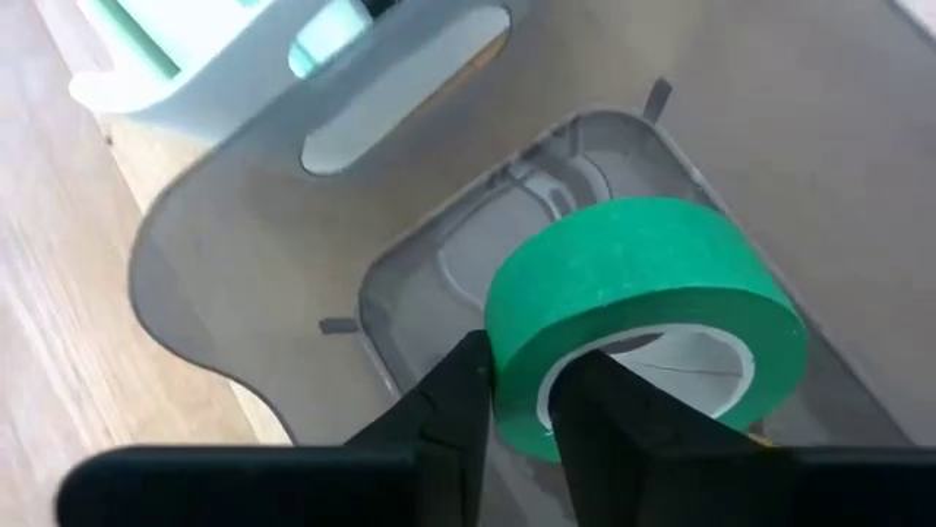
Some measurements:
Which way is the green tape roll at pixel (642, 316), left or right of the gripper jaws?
Right.
